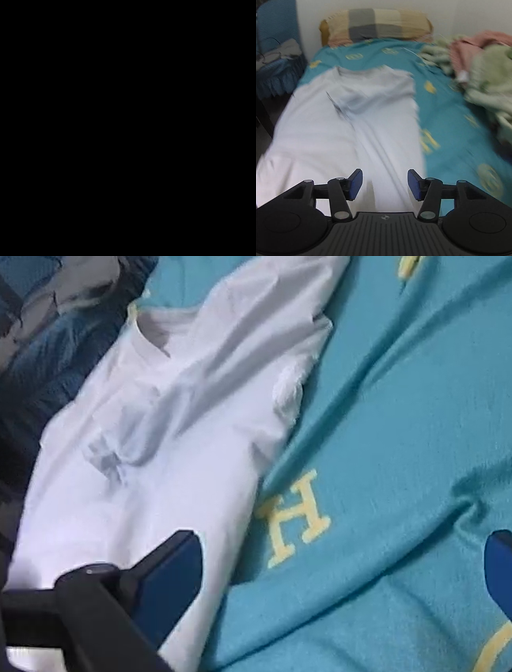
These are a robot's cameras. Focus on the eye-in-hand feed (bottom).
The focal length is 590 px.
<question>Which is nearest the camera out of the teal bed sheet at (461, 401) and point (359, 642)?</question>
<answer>Point (359, 642), by the look of it.</answer>
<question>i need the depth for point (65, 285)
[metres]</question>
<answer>About 1.138 m.</answer>
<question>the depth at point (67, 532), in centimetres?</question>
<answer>47.0 cm.</answer>
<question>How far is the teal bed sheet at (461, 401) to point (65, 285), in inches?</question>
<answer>They're about 40.9 in apart.</answer>
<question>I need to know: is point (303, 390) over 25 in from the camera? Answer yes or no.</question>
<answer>No.</answer>
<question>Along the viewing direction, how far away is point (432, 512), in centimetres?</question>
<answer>24.9 cm from the camera.</answer>
